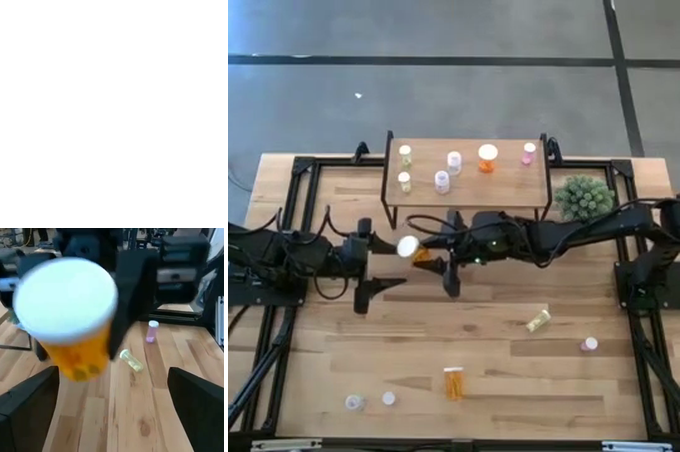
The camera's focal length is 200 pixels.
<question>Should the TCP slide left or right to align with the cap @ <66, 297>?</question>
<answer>I'd say left.</answer>
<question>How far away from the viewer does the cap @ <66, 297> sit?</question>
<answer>Approximately 90 mm.</answer>
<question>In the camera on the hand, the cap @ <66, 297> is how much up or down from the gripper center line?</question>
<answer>Jog 43 mm up.</answer>
